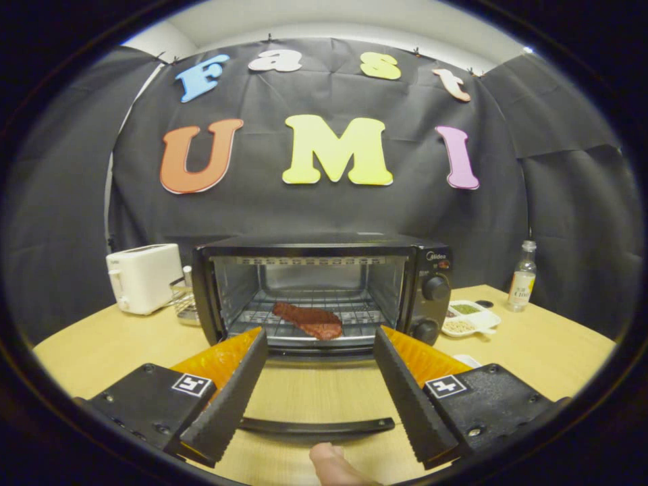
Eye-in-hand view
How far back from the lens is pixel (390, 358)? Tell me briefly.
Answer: Estimated at 10.4 cm.
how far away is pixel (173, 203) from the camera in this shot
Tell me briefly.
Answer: The depth is 59.5 cm.
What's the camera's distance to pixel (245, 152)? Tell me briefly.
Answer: Around 61.9 cm.
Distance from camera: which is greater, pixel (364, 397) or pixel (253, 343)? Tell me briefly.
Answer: That's pixel (364, 397).
